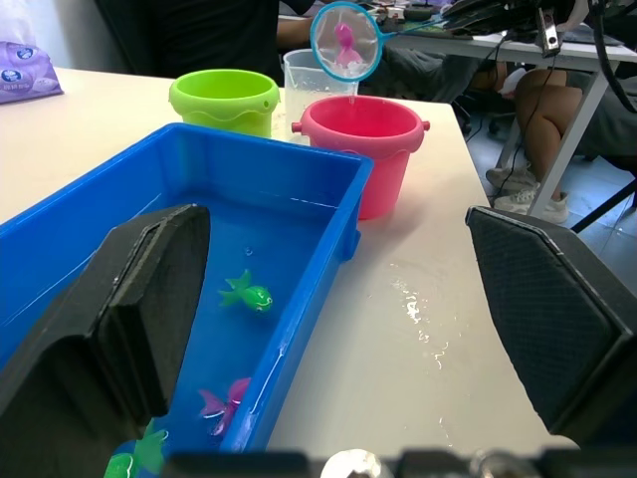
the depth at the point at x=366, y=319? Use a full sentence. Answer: Seen from the camera, the point at x=366, y=319 lies at a depth of 276 mm.
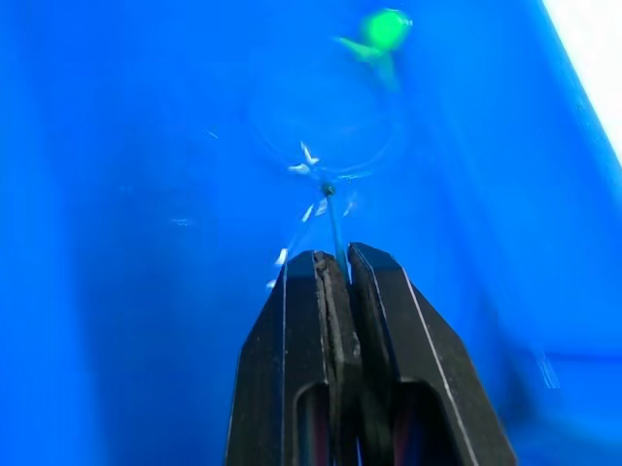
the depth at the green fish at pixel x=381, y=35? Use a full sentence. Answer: Seen from the camera, the green fish at pixel x=381, y=35 lies at a depth of 173 mm.
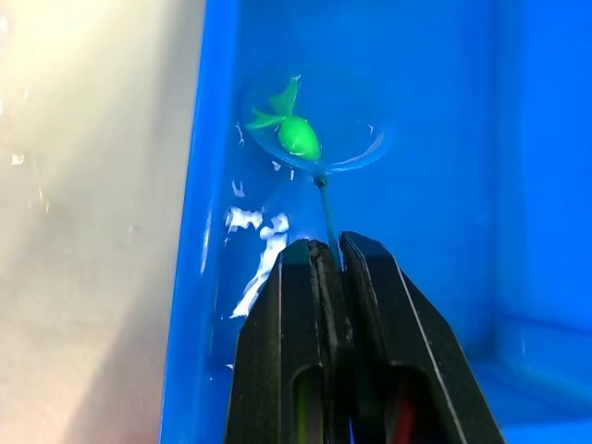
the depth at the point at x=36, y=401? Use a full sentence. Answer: Seen from the camera, the point at x=36, y=401 lies at a depth of 142 mm.
